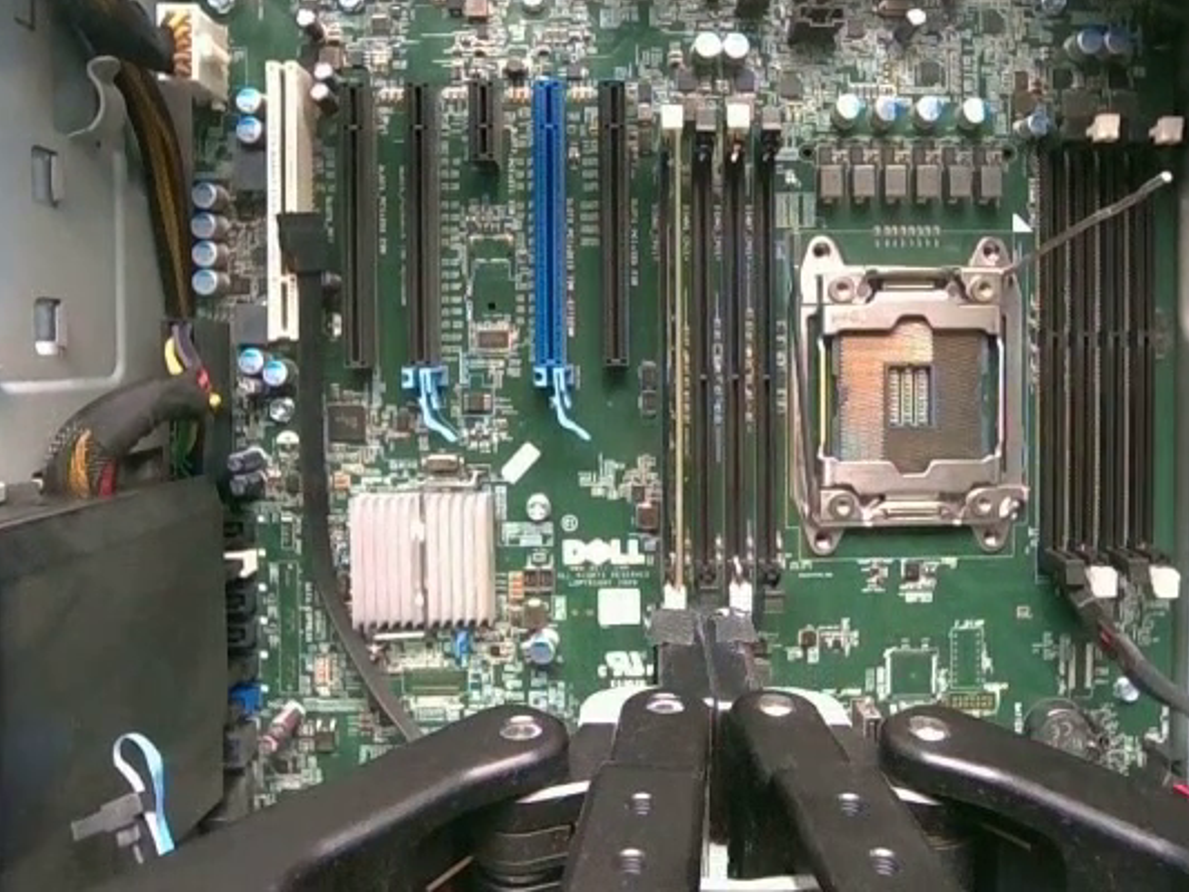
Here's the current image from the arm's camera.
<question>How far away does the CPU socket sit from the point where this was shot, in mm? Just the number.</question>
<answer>286</answer>
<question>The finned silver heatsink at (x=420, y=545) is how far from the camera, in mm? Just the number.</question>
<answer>275</answer>
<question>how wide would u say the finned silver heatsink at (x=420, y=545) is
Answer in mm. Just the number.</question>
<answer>44</answer>
